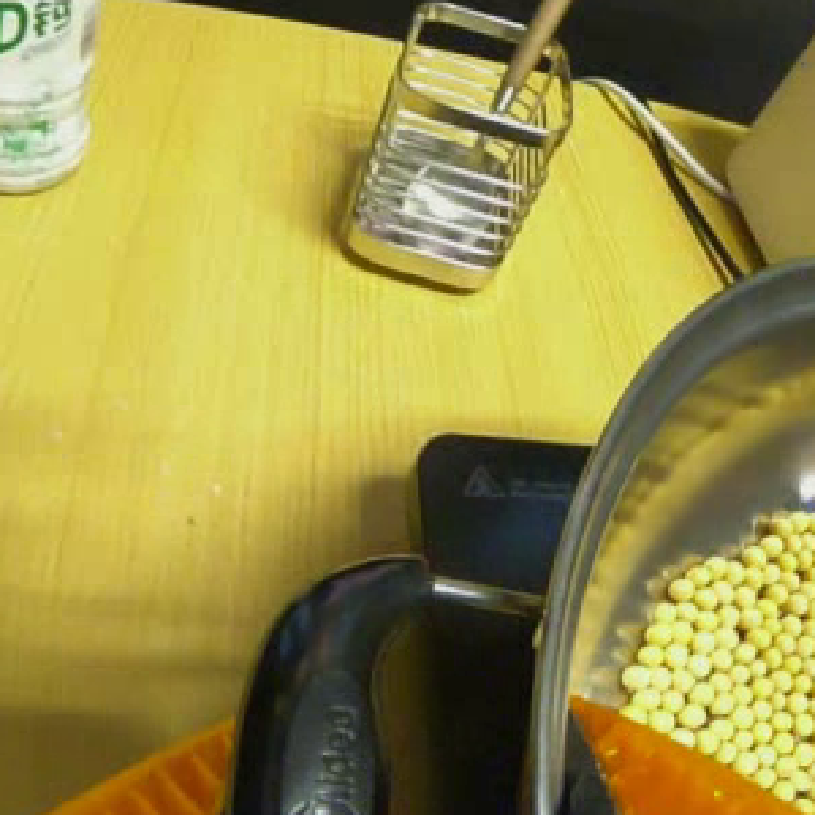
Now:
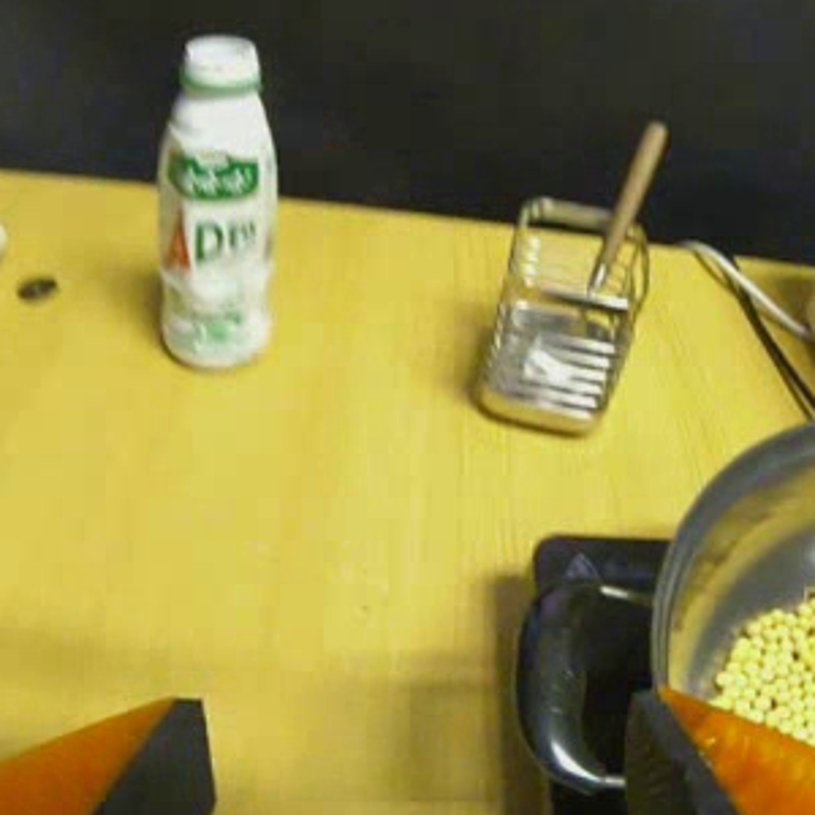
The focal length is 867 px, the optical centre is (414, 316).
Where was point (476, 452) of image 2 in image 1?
[337, 309]
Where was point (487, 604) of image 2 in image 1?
[347, 515]
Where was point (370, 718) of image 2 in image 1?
[196, 658]
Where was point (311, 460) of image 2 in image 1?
[126, 312]
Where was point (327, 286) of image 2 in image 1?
[161, 94]
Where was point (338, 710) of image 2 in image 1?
[155, 647]
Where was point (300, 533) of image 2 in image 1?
[107, 410]
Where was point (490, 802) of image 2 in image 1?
hidden
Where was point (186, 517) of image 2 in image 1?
out of view
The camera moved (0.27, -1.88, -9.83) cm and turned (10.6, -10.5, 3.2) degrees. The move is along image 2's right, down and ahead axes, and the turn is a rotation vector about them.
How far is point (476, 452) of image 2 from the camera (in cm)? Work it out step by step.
In image 1: (337, 309)
Lens distortion: too large to triangulate
Depth by eye ≈ 46.4 cm
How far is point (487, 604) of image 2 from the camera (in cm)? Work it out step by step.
In image 1: (347, 515)
Lens distortion: too large to triangulate
Depth by eye ≈ 37.5 cm
